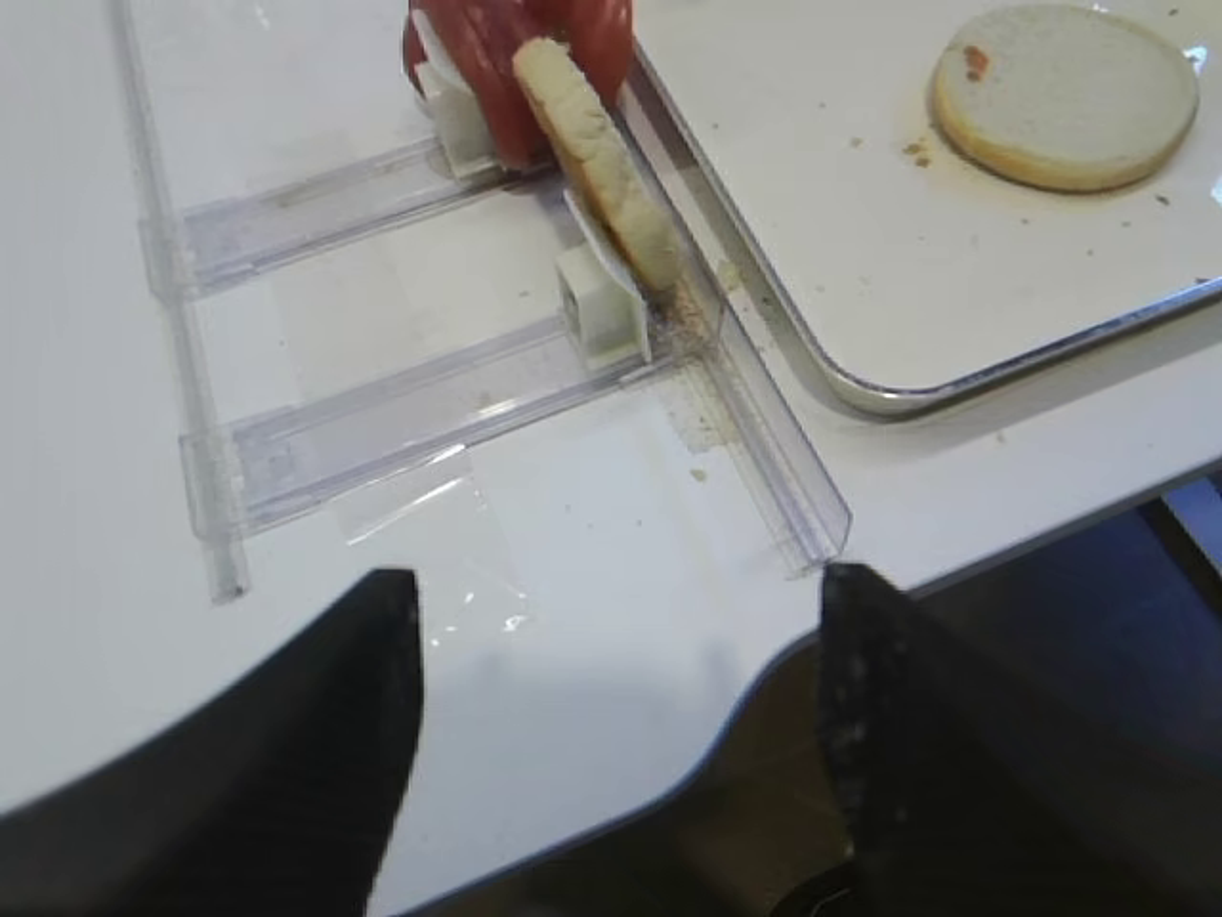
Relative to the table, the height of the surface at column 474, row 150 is 0.017 m.
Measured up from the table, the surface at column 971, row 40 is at 0.018 m.
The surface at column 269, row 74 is 0.000 m above the table.
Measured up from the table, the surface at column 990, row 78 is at 0.018 m.
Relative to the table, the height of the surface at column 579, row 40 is 0.050 m.
